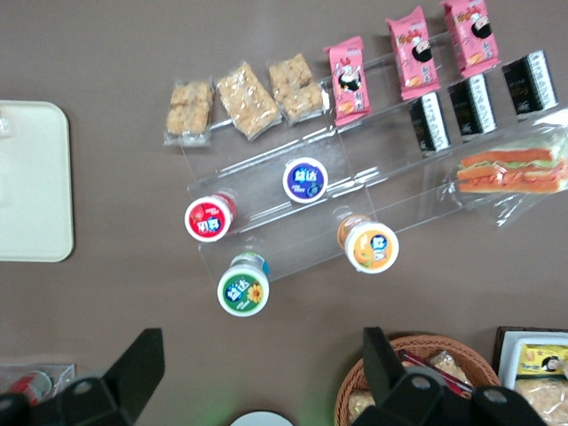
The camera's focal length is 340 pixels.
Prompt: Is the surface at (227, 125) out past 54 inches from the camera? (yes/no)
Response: no

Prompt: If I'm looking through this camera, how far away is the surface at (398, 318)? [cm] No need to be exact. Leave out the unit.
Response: 62

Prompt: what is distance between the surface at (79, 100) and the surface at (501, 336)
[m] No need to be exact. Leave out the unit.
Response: 0.84

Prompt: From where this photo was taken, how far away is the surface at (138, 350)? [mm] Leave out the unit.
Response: 119

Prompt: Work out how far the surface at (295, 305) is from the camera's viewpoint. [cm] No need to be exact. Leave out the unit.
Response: 61

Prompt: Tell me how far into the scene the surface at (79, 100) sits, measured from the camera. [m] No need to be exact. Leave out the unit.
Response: 0.56

